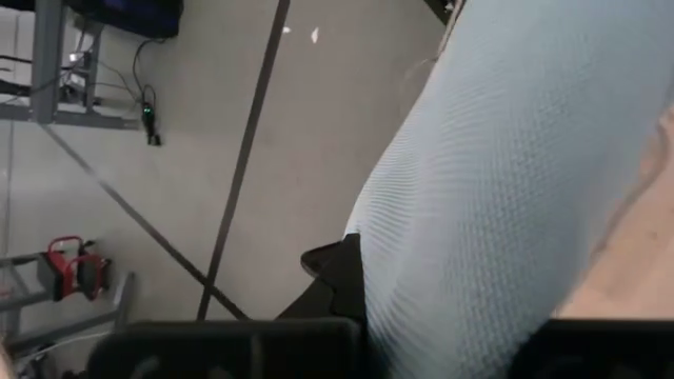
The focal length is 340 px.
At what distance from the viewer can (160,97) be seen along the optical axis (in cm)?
208.8

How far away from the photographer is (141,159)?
224.8cm

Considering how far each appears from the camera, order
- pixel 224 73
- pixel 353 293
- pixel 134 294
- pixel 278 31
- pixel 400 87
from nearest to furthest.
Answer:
pixel 353 293, pixel 400 87, pixel 278 31, pixel 224 73, pixel 134 294

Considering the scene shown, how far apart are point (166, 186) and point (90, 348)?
5.264ft

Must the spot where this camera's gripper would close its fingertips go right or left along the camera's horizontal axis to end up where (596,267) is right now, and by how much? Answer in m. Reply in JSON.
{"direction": "right", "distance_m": 0.207}

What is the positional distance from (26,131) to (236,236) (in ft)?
10.124

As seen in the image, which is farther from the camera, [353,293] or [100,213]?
[100,213]

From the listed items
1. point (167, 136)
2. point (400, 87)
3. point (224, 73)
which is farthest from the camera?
point (167, 136)

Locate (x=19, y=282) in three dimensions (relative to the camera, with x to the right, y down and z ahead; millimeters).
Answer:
(-2482, 696, 2615)

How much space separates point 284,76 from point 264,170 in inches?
17.48

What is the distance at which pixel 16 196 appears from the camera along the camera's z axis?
3552 millimetres

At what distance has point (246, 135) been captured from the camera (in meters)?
1.690

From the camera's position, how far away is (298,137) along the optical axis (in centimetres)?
151.4

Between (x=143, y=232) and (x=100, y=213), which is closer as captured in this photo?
(x=143, y=232)

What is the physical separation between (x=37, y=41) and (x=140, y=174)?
87.1 cm

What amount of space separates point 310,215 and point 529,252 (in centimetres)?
144.5

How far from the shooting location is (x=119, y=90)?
229.3 cm

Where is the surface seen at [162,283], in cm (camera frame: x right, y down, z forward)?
(-113.7, 58.4, 217.3)

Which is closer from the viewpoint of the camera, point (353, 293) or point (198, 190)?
point (353, 293)

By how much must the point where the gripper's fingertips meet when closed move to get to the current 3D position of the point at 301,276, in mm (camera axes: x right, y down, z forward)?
(-182, 357, 1426)

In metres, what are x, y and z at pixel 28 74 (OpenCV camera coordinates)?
(-1.654, -0.631, 1.796)

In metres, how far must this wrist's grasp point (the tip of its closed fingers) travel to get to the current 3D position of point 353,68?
1.338

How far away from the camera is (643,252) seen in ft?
0.882

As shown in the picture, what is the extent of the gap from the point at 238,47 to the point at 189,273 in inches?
51.14

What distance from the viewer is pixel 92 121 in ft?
6.988

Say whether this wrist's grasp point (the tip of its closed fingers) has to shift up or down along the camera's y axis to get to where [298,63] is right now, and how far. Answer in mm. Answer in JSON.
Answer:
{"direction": "up", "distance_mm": 587}

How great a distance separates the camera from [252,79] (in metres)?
1.656
